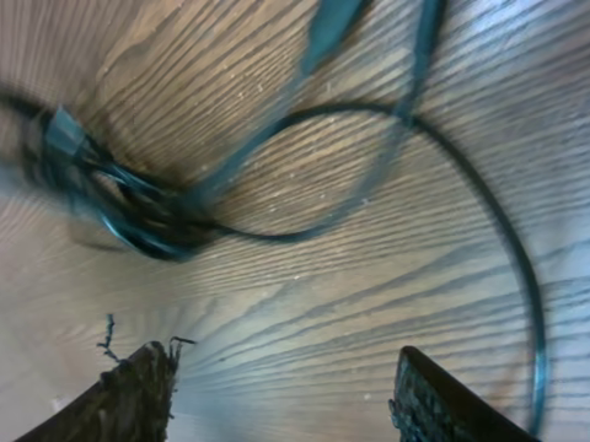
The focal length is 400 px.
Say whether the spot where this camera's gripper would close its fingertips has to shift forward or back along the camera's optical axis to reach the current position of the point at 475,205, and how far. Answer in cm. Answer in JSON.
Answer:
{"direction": "forward", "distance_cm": 5.5}

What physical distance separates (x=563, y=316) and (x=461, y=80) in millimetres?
95

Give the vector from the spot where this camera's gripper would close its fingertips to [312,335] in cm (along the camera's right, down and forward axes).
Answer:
(1.2, 3.4, 14.3)

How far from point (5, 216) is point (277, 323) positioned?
40.1 centimetres

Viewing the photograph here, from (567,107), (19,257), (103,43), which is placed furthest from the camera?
(19,257)

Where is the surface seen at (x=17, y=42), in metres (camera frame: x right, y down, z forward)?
(-0.200, -0.129, 0.281)

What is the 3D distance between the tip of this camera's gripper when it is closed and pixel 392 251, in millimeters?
99

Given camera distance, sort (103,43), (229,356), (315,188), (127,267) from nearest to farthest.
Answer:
(315,188) < (103,43) < (229,356) < (127,267)

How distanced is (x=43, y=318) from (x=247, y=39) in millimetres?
564

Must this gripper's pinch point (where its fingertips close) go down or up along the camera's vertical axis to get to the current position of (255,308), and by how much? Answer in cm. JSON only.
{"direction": "down", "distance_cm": 2.2}

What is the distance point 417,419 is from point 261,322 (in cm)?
18.8

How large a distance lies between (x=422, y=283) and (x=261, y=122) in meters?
0.10

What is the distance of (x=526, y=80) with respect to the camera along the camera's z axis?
0.12m

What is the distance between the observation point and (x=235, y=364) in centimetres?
30.5

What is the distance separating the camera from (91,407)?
6.2 cm

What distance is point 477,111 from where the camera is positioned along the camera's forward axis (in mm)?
136

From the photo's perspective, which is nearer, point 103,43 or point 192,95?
point 192,95

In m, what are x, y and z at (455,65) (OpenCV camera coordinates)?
(0.054, -0.052, 0.133)

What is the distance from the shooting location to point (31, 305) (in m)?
0.57

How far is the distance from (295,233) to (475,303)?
0.296 ft

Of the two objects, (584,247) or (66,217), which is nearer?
(584,247)

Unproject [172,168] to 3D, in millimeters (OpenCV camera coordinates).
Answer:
(-75, -32, 243)

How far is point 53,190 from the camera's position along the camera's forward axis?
35.4cm

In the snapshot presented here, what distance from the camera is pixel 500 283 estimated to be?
0.16 meters

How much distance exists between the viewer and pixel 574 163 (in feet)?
0.42

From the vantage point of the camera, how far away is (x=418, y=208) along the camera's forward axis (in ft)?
0.54
